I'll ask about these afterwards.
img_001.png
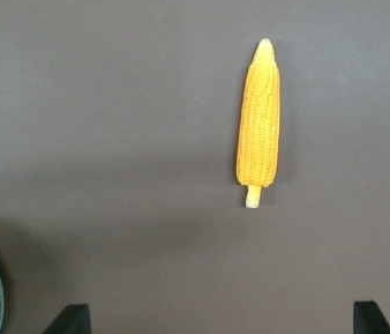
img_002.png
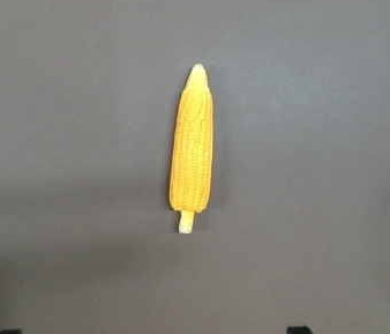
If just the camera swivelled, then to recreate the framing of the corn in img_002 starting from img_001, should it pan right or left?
right
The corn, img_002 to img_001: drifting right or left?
right
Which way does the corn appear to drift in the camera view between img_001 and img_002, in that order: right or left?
left
